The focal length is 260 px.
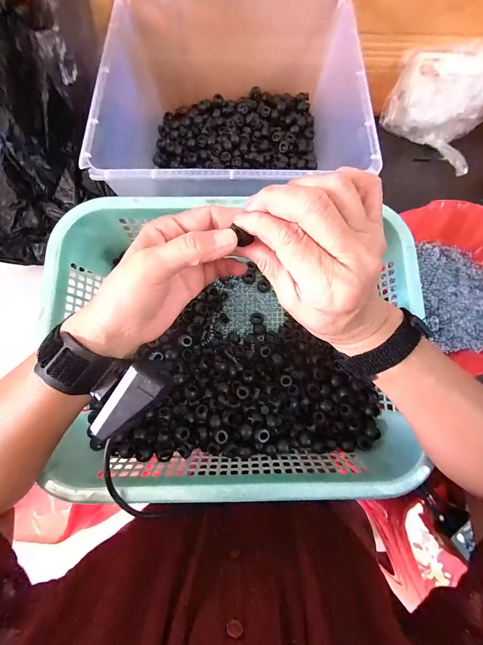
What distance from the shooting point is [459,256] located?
1.239 ft

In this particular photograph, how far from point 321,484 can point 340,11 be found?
0.56 meters

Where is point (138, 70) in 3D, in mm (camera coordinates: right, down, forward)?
(-146, -359, 367)

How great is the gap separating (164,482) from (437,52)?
66.7 cm

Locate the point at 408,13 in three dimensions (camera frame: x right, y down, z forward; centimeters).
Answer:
(23.5, -43.5, 36.3)

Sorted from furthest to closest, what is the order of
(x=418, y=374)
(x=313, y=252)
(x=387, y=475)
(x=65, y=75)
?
(x=65, y=75), (x=387, y=475), (x=418, y=374), (x=313, y=252)

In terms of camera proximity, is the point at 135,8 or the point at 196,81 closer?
the point at 135,8

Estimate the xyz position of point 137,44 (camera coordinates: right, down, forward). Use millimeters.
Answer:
(-145, -388, 360)

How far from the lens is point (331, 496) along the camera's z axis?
0.743 ft

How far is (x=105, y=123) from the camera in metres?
0.29

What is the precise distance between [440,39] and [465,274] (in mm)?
347

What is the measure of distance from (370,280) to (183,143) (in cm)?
41.3

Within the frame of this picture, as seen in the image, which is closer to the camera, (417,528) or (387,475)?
(387,475)

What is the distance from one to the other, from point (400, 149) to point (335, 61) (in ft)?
0.73

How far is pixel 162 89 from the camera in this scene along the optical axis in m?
0.43

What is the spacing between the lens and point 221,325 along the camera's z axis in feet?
1.13

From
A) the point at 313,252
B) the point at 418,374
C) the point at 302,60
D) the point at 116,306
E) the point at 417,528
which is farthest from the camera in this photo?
the point at 417,528

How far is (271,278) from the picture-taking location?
18.1 cm

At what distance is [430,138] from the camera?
0.44 meters

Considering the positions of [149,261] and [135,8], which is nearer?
[149,261]

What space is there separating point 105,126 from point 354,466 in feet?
1.49

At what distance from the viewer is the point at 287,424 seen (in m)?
0.29

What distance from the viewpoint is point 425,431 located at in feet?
0.69
